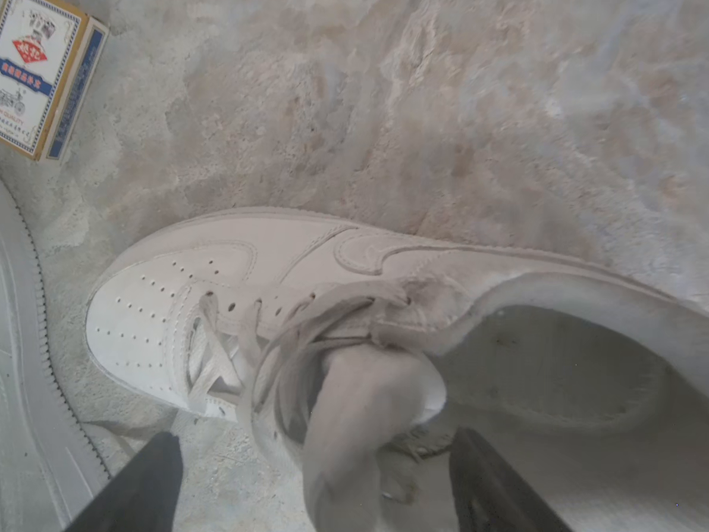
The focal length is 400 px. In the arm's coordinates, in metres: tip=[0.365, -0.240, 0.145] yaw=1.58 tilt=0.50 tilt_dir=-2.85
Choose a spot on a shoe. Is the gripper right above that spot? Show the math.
Shoe: pixel (284, 341)
Spot straight below the gripper: (317, 444)
Offset right in the picture ≈ -0.013 m
Offset up in the picture ≈ 0.016 m
Picture right, in the arm's axes = (cos(yaw), sin(yaw)) = (cos(1.58), sin(1.58)) = (-0.009, 1.000)
Picture up, in the arm's axes = (-sin(yaw), cos(yaw)) = (-1.000, -0.009)
Move = offset right * picture right + offset up * picture up = -0.013 * (-0.009, 1.000) + 0.016 * (-1.000, -0.009) = (-0.016, -0.013) m
Goal = tip + move = (0.365, -0.240) + (-0.016, -0.013) = (0.349, -0.253) m
Distance to move = sqrt((-0.016)^2 + (-0.013)^2) = 0.021 m
Lined up (within 0.02 m)? 0.021 >= 0.02, so no
